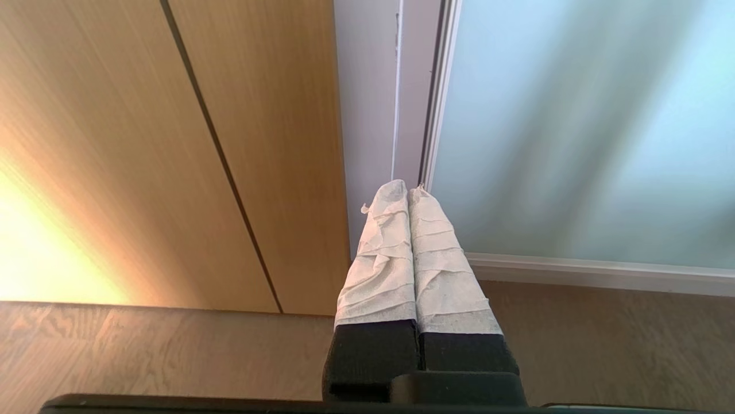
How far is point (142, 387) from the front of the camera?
754mm

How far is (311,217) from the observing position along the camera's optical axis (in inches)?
22.92

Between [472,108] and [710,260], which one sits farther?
[710,260]

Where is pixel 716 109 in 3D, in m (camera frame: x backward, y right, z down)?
(-0.566, 0.525, -0.153)

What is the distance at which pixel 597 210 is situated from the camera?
2.436 feet

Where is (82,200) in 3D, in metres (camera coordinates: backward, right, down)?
(-0.575, -0.443, -0.017)

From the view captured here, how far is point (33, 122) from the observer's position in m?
0.47

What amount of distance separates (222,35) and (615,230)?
2.648 feet

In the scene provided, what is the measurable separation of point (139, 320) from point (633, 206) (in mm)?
1079

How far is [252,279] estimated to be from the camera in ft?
2.40

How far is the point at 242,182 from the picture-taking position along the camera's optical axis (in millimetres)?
529

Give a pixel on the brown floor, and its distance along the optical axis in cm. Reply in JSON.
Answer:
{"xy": [144, 351], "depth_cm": 80.8}

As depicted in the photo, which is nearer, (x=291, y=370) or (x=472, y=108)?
(x=472, y=108)

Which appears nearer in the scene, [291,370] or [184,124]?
[184,124]

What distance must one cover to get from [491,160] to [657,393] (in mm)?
592

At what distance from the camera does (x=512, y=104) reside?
58.5cm

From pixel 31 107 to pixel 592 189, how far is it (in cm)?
86.9

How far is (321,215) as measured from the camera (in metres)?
0.58
